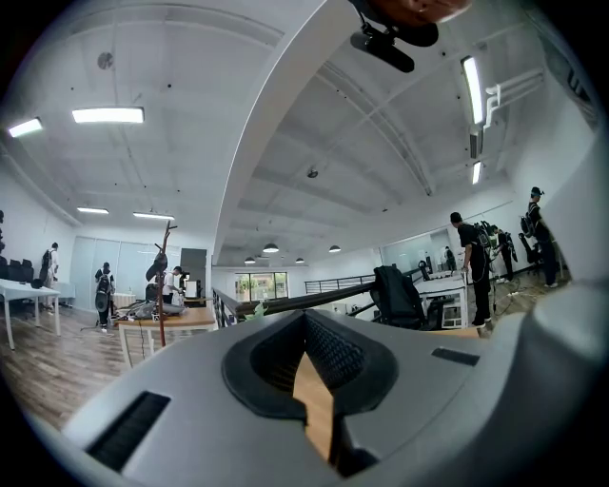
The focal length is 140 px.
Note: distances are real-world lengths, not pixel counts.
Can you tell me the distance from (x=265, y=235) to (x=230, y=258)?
1895 millimetres

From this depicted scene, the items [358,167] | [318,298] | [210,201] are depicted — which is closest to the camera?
[318,298]

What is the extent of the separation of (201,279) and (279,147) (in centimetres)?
438.7

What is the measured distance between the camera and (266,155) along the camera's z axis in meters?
2.536

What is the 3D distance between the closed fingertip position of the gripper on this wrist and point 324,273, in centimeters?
627.9

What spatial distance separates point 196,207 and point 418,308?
555.3cm

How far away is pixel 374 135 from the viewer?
218.9cm

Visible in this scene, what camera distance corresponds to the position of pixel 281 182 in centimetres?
337.6

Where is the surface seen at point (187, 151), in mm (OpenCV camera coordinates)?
(-2225, -1733, 2038)

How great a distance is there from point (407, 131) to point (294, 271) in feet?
20.010

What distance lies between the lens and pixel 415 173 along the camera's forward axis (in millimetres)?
3008

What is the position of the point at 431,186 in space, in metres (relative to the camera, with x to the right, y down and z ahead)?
(4.206, -1.814, 3.647)

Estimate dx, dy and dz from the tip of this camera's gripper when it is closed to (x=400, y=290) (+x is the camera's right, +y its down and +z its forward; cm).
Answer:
(94.8, 43.4, 112.4)

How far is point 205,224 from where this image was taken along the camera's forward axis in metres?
4.617

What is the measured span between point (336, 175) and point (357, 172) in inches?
20.91

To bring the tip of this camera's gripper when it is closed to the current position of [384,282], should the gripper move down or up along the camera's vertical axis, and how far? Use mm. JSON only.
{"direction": "down", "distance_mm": 347}

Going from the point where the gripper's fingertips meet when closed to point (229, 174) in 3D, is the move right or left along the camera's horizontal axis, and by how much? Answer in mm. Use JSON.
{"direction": "left", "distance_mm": 704}

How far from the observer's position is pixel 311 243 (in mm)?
6983

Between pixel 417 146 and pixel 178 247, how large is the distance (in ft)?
23.187

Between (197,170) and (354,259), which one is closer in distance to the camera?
(197,170)

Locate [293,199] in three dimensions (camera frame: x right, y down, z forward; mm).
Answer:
(-304, -1247, 4098)

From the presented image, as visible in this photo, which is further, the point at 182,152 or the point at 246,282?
the point at 246,282

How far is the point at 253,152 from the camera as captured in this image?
100.3 centimetres

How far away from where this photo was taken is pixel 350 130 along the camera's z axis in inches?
81.57

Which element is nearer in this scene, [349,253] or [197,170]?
[197,170]

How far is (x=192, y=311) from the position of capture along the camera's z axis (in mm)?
1741

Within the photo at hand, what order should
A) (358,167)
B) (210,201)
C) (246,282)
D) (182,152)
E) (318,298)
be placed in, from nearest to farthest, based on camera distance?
1. (318,298)
2. (182,152)
3. (358,167)
4. (210,201)
5. (246,282)
